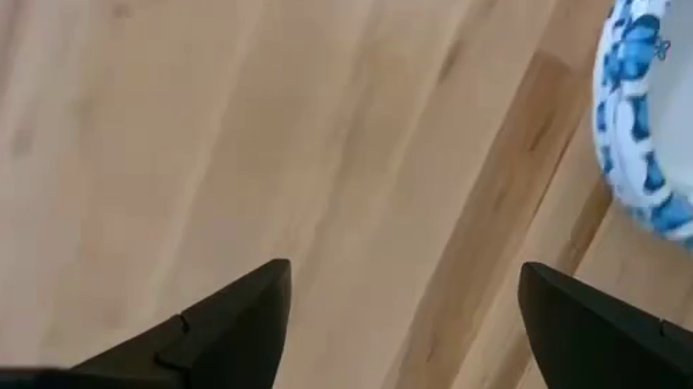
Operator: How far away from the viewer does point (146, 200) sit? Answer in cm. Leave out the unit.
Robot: 22.2
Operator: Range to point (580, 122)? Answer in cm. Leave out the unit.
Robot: 24.4
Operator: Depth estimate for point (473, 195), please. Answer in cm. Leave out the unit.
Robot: 24.5
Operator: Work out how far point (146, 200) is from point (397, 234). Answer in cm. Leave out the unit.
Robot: 12.7
